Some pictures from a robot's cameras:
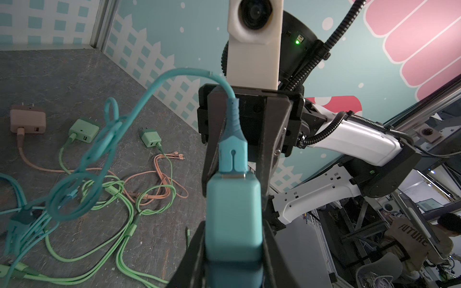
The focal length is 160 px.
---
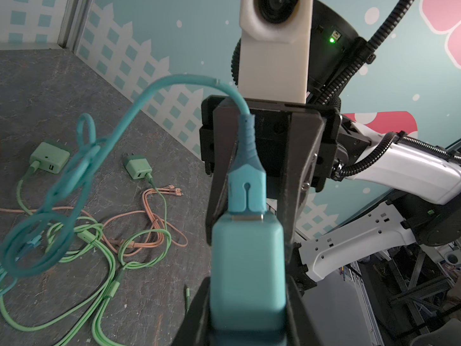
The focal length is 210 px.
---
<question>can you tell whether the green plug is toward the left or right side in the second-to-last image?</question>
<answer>left</answer>
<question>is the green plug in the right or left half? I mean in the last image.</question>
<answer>left</answer>
